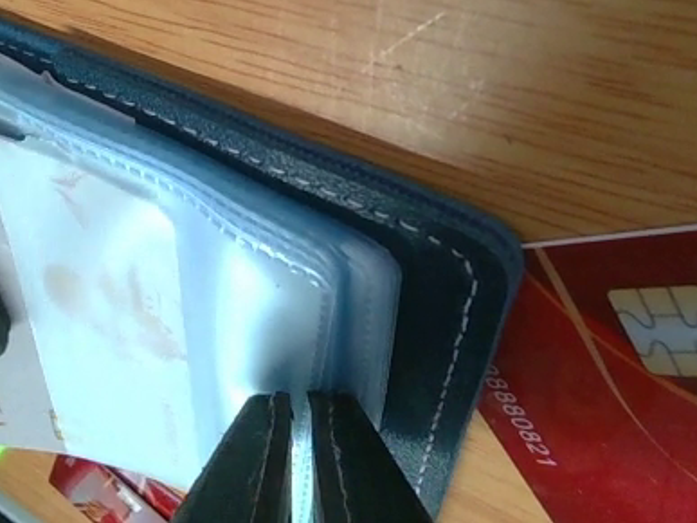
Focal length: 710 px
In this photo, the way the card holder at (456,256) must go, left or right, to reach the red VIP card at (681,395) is right.
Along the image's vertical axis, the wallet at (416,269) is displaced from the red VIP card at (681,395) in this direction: up.
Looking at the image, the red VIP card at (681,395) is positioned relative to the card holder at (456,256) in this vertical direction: down.
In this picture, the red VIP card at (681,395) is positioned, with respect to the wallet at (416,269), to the right.
